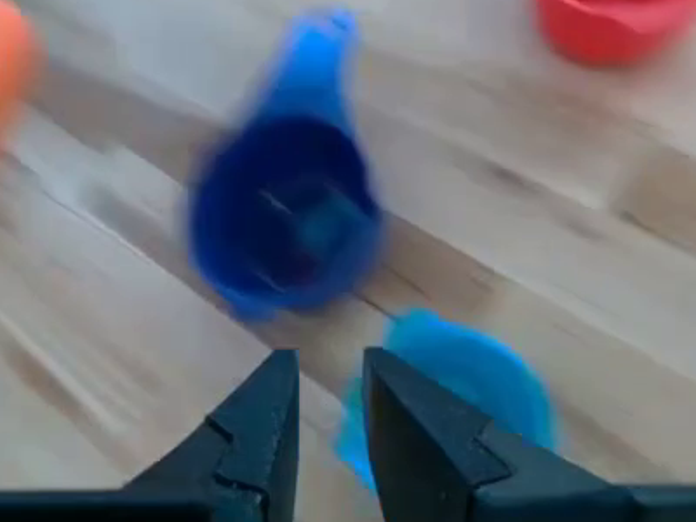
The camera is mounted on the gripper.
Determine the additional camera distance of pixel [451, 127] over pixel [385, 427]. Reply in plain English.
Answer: With pixel [385, 427] set to zero depth, pixel [451, 127] sits at 7.6 in.
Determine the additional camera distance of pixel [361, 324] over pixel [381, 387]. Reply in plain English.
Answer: With pixel [381, 387] set to zero depth, pixel [361, 324] sits at 7.1 in.
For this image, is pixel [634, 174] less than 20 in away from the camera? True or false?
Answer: true
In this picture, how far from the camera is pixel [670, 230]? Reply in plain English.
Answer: The estimated depth of pixel [670, 230] from the camera is 9.8 in.
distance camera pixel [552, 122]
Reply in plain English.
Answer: The camera's distance to pixel [552, 122] comes out to 10.7 in.
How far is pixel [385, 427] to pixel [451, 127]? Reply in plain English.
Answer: distance from pixel [385, 427] to pixel [451, 127] is roughly 8.6 in
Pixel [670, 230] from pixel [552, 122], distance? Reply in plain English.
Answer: Going straight from pixel [670, 230] to pixel [552, 122] covers 2.7 in.
